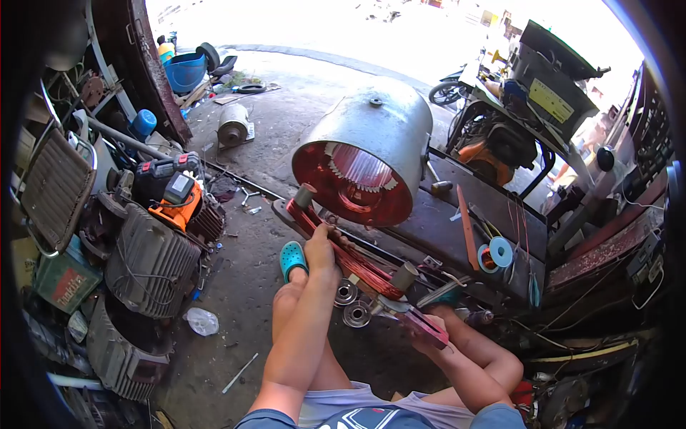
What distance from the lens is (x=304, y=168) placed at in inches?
21.11

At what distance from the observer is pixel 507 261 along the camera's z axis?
545 mm

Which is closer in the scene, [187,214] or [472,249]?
[472,249]

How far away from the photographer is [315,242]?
0.41m

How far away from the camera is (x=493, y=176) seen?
91.0cm

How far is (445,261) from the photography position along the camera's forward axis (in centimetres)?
63.5

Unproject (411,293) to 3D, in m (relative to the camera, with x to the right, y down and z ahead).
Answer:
(0.292, 0.348, 0.938)

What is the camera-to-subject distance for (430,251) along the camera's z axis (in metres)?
0.64

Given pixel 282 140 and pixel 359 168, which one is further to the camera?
pixel 282 140

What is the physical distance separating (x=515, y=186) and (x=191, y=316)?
207.9 cm

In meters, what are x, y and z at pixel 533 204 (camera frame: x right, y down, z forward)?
(1.336, -0.095, 1.157)

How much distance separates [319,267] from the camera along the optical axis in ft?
1.28

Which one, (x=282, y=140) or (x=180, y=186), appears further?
(x=282, y=140)

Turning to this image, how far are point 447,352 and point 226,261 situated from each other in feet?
3.18

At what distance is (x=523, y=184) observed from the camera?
1.23m

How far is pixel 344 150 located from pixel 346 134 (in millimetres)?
218

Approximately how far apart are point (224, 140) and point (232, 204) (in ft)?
1.58

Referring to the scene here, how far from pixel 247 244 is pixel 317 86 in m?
2.01

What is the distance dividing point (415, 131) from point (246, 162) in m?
1.11

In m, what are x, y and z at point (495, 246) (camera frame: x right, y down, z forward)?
(0.450, 0.088, 0.553)

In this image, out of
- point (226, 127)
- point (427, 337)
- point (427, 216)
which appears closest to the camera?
point (427, 337)

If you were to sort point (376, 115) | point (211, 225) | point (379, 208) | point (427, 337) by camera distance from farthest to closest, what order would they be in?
point (211, 225) → point (379, 208) → point (376, 115) → point (427, 337)

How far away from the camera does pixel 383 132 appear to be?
411 millimetres
